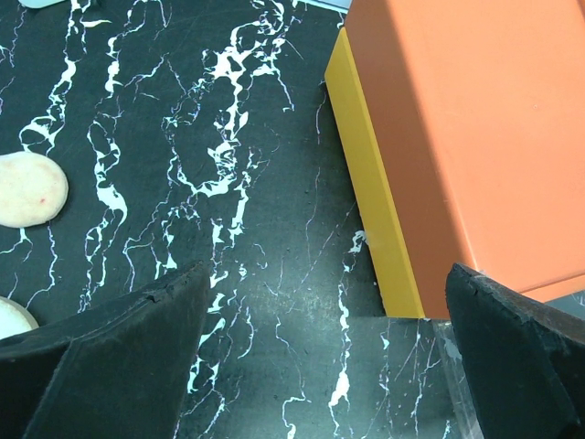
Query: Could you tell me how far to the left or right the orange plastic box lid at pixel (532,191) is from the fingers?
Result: 0.119 m right
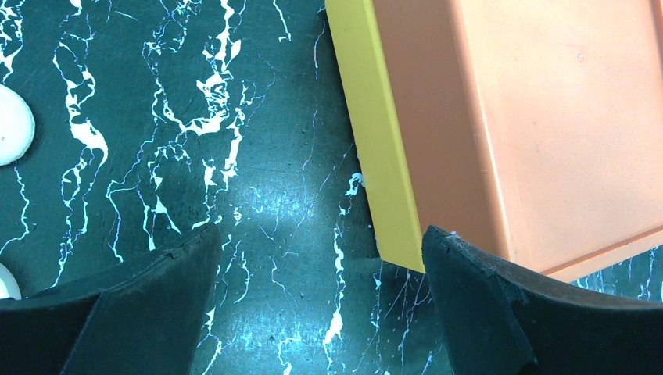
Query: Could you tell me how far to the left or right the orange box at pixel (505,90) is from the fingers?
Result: 0.092 m right
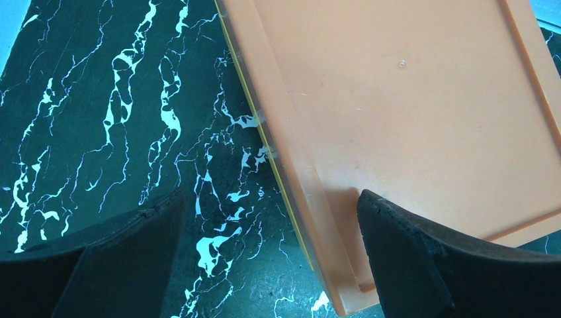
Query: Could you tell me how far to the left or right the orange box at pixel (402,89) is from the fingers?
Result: 0.072 m right
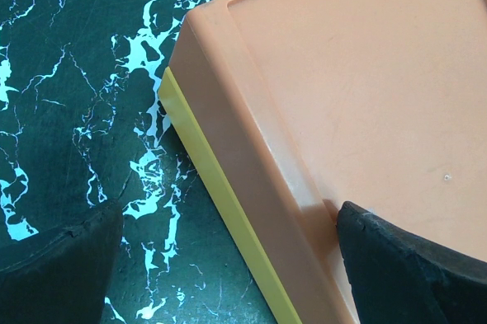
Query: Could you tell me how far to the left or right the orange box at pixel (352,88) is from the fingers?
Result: 0.054 m right
